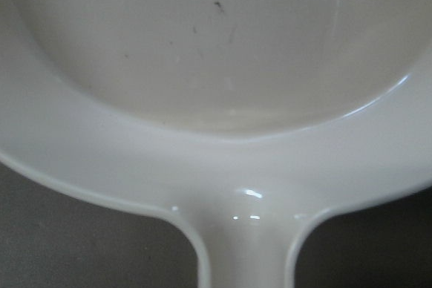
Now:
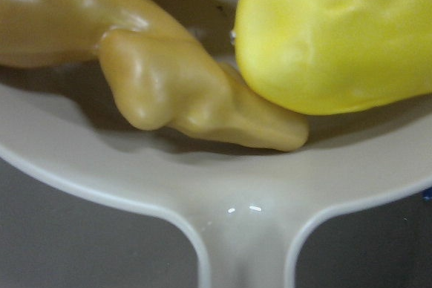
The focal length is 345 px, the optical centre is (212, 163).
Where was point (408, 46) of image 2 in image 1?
out of view
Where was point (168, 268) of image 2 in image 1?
[101, 245]
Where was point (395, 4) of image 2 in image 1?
out of view
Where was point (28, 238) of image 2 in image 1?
out of view
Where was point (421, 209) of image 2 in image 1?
out of view
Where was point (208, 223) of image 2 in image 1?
moved
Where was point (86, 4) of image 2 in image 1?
out of view
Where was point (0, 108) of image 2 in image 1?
out of view
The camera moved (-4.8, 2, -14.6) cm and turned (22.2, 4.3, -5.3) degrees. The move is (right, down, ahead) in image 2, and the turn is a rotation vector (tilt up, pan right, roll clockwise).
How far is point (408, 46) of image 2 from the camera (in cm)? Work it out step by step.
Same point in image 1: out of view, so can't triangulate
Depth ≈ 10.4 cm
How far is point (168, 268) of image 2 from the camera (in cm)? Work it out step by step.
Same point in image 1: (101, 245)
Lens distortion: small
With the camera's turn undone = (101, 245) rotated by (-22.2, -4.3, 5.3) degrees = (31, 400)
Parallax in x = 31 - 168 = -137 px
Pixels from centre = 31 - 212 = -181 px
Depth = (focal length × move right - pixels from centre × move ahead) / parallax = (345 × (-4.8) - (-181) × (-14.6)) / (-137) = (-1656 - 2642.6) / (-137) = -4298.6 / (-137) = 31.4 cm
